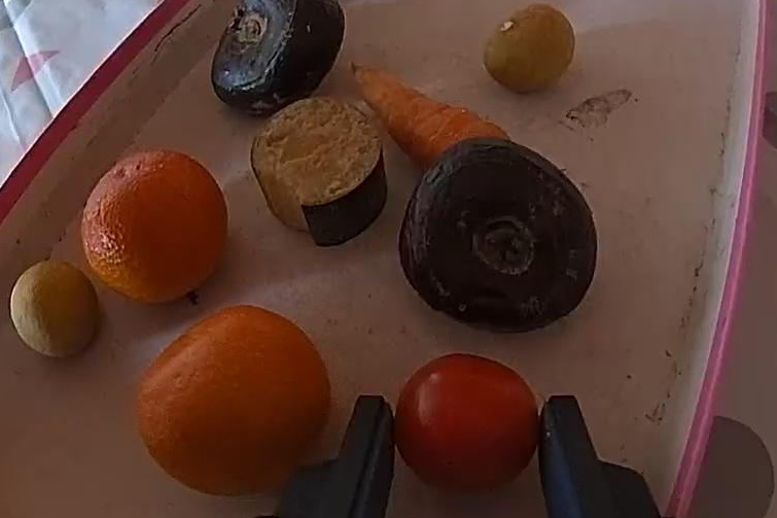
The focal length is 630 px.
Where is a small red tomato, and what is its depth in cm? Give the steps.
Pixel: (464, 420)
Endpoints: (466, 354), (466, 490)
Size in pixels = 490 - 354 = 136 px
Physical size: about 2.5 cm
Depth = focal length * physical size / size in pixels = 630 * 2.5 / 136 = 11.6 cm
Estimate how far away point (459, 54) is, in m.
0.20
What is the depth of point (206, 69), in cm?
20.7
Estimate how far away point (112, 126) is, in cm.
18.1
